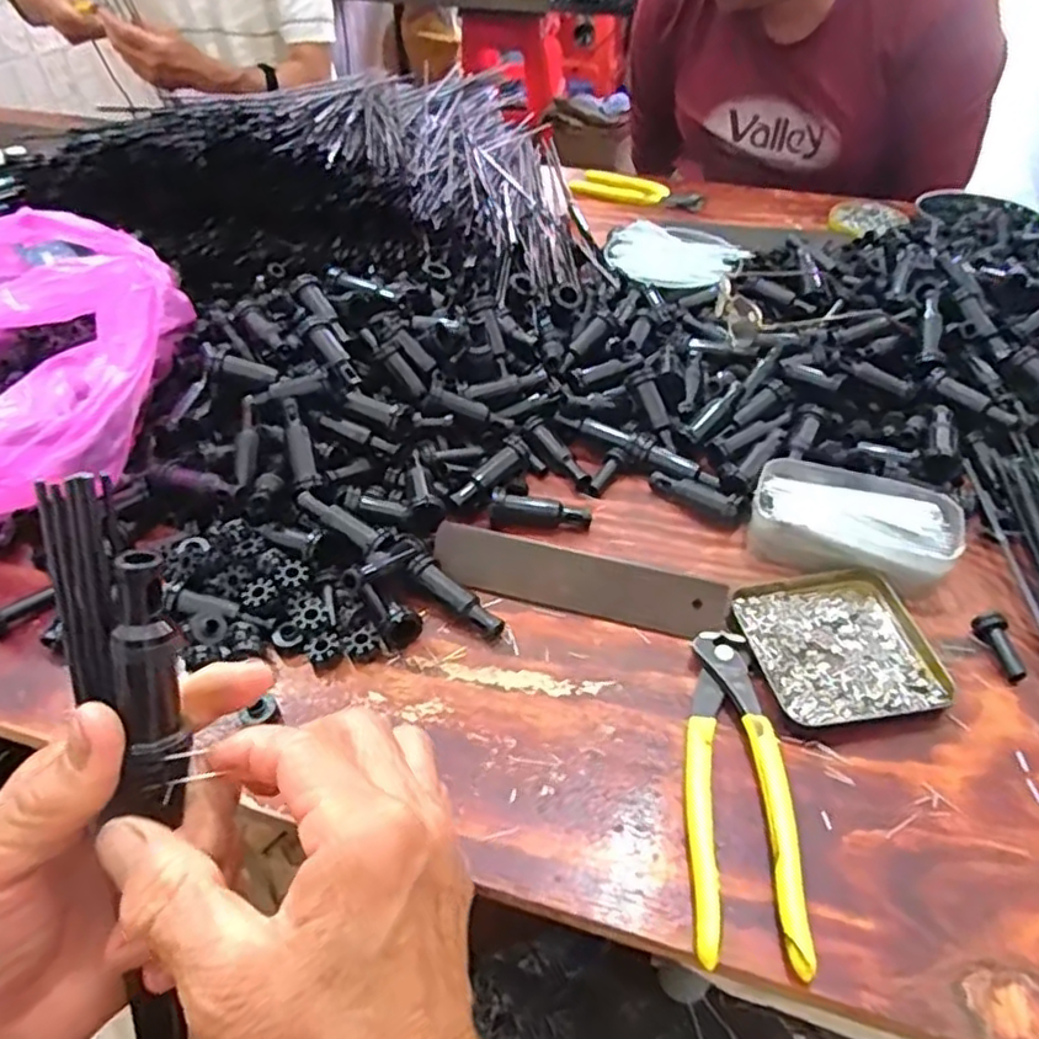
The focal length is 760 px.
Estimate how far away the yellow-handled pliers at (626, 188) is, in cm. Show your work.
Opposite edges: (568, 180), (703, 203)
True size across the view ~ 16.7 cm
Size in the image = sqrt((703 - 568)**2 + (203 - 180)**2) = 137 px
Depth = focal length * true size / size in the image = 760 * 16.7 / 137 = 92.6 cm
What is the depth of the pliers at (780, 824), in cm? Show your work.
Opposite edges: (693, 642), (718, 964)
True size across the view ~ 15.6 cm
Size in the image = sqrt((718 - 693)**2 + (964 - 642)**2) = 323 px
Depth = focal length * true size / size in the image = 760 * 15.6 / 323 = 36.7 cm
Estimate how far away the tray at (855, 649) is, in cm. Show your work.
Opposite edges: (731, 597), (952, 703)
True size across the view ~ 13.8 cm
Size in the image = sqrt((952 - 731)**2 + (703 - 597)**2) = 245 px
Depth = focal length * true size / size in the image = 760 * 13.8 / 245 = 42.8 cm
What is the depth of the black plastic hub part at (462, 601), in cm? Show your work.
Opposite edges: (412, 560), (499, 636)
True size across the view ~ 6.7 cm
Size in the image = sqrt((499 - 412)**2 + (636 - 560)**2) = 116 px
Depth = focal length * true size / size in the image = 760 * 6.7 / 116 = 43.9 cm
